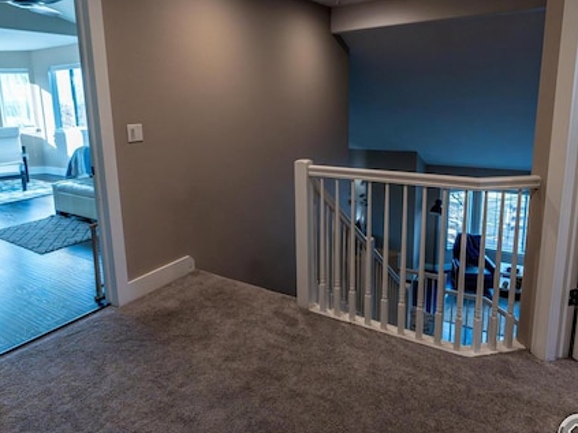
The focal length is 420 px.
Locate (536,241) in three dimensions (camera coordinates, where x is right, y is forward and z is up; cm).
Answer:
(122, 206, -12)

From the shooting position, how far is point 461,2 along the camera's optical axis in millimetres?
3583

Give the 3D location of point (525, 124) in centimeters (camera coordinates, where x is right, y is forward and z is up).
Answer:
(308, 535, 120)

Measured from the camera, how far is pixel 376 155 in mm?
7794

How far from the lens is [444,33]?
415 cm

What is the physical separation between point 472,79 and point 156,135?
12.8 feet

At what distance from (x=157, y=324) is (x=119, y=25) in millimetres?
1784

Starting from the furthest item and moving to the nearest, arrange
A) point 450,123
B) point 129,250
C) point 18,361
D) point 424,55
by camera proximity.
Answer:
1. point 450,123
2. point 424,55
3. point 129,250
4. point 18,361

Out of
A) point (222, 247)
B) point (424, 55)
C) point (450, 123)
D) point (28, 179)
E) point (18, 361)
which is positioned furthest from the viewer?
point (28, 179)

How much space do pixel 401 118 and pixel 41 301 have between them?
17.2ft

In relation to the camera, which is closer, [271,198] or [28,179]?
[271,198]

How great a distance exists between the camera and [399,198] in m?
7.79

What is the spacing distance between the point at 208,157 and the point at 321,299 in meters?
1.41

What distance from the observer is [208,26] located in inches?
118

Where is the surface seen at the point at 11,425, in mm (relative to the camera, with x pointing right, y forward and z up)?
(-1108, 1714, -830)

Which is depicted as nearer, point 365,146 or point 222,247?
point 222,247

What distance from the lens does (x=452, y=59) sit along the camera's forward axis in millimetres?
4582

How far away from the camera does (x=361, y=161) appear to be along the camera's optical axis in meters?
8.11

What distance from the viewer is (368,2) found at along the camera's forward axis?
13.4ft

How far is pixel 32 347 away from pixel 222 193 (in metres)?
1.66

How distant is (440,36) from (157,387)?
162 inches

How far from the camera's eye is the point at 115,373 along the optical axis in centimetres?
203

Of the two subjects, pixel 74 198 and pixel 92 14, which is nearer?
pixel 92 14
